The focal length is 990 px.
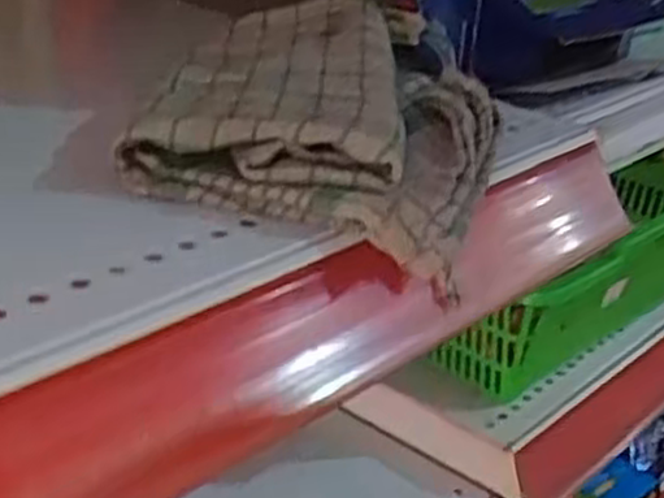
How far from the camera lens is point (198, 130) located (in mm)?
311

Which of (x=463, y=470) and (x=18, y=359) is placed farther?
(x=463, y=470)

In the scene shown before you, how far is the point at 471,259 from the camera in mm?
324

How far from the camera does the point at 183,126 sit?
31.0 cm

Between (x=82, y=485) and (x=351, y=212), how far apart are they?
0.375 feet

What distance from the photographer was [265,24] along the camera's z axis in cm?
39.4

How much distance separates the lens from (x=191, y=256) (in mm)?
281

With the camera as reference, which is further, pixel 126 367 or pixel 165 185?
pixel 165 185

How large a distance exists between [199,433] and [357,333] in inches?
2.48

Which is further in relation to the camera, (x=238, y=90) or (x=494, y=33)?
(x=494, y=33)

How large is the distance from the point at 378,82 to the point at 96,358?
16.1 centimetres

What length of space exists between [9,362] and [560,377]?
0.405 metres

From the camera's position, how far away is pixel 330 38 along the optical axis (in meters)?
0.385

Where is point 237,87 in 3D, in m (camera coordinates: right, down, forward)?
(-0.033, -0.056, 0.345)

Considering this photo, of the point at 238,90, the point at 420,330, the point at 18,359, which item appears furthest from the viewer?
the point at 238,90

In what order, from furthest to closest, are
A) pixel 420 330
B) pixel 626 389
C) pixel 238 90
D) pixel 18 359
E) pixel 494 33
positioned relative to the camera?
pixel 626 389
pixel 494 33
pixel 238 90
pixel 420 330
pixel 18 359

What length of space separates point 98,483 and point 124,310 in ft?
0.147

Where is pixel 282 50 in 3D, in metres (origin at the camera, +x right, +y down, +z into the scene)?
(-0.019, -0.075, 0.378)

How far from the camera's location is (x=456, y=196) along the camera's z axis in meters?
0.311

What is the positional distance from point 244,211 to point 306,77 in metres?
0.071

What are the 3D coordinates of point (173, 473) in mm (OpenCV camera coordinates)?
(-39, 56, 243)

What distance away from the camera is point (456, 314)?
1.066 ft

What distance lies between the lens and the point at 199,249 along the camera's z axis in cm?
28.5
